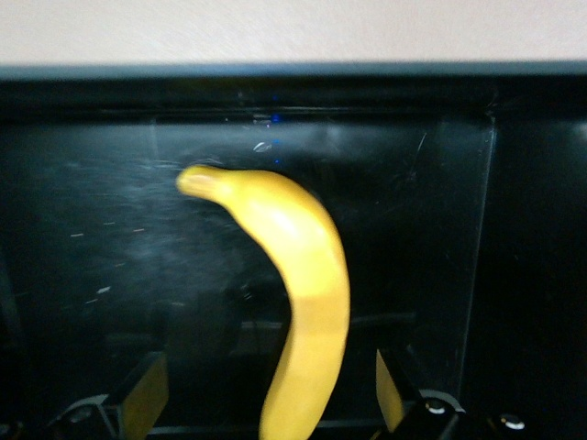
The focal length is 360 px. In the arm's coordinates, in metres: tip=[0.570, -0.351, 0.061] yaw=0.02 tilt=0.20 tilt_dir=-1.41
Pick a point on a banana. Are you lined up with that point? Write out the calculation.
Banana: pixel (293, 285)
Spot straight below the gripper: (276, 292)
Gap right in the picture ≈ 0.010 m
Gap up in the picture ≈ 0.022 m
Picture right, in the arm's axes = (cos(yaw), sin(yaw)) = (cos(0.02), sin(0.02)) = (1.000, 0.020)
Picture up, in the arm's axes = (-sin(yaw), cos(yaw)) = (-0.020, 1.000)
Move = gap right × picture right + gap up × picture up = 0.010 × (1.000, 0.020) + 0.022 × (-0.020, 1.000) = (0.010, 0.022) m
Goal = tip + move = (0.570, -0.351) + (0.010, 0.022) = (0.580, -0.329) m
Distance to move = √(0.010² + 0.022²) = 0.024 m
Lined up (within 0.02 m)? 0.024 ≥ 0.02, so no
